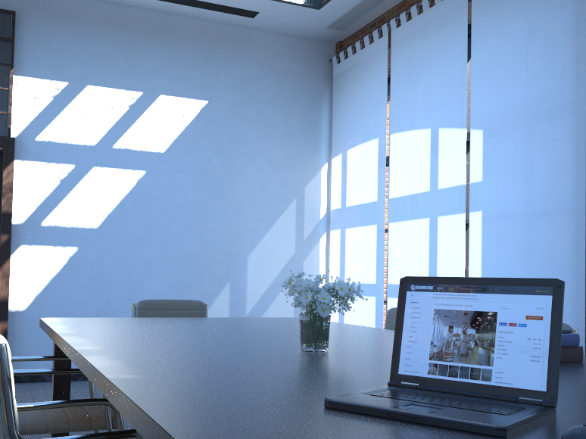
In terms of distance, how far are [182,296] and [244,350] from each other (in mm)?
4937

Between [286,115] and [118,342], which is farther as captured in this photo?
[286,115]

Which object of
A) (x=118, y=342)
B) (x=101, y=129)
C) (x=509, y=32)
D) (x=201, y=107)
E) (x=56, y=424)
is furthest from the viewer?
(x=201, y=107)

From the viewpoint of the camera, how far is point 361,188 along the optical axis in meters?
7.40

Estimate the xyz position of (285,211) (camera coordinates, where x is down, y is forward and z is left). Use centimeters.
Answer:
(-9, 790, 9)

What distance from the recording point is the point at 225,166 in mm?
7637

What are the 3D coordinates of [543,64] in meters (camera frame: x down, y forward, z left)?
(-1.14, 5.06, -1.85)

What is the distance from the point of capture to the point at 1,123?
666 centimetres

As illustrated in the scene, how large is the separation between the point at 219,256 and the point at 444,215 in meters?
2.70

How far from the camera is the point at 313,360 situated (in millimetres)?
2217

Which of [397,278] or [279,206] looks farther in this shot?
[279,206]

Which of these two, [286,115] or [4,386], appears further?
[286,115]

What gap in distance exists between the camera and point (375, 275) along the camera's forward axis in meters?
7.03

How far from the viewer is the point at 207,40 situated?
7665 mm

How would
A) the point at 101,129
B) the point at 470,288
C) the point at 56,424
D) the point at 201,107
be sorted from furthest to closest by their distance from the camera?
the point at 201,107 → the point at 101,129 → the point at 56,424 → the point at 470,288

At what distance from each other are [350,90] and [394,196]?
5.38 feet

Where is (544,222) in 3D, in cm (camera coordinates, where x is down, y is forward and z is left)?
(2, 493, -184)

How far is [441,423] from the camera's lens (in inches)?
47.8

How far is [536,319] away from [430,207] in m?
4.87

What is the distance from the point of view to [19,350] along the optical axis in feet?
21.6

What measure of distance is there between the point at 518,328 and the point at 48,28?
6.66 m

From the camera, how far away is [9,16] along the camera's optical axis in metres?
6.77

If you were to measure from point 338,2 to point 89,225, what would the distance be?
349 centimetres
